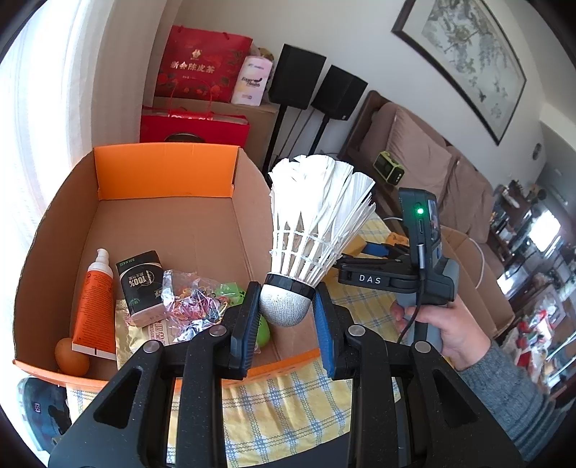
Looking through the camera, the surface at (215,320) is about 6.7 in away.
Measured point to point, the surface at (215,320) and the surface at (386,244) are 9.8 in apart.
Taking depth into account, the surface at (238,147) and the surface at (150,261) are 8.0 in apart.
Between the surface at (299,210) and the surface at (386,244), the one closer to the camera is the surface at (299,210).
